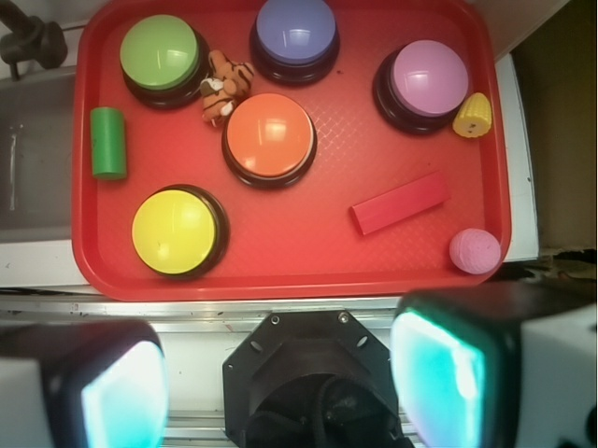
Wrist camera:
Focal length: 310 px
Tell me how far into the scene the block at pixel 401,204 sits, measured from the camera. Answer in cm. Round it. 28 cm
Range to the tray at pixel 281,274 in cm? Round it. 29 cm
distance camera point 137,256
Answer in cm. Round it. 29 cm
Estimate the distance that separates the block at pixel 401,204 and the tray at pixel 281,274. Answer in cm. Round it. 13 cm
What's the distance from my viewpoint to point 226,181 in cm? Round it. 30 cm
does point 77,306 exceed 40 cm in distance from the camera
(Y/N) N
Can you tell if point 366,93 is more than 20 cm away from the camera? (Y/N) Y
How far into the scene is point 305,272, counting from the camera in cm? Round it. 29 cm
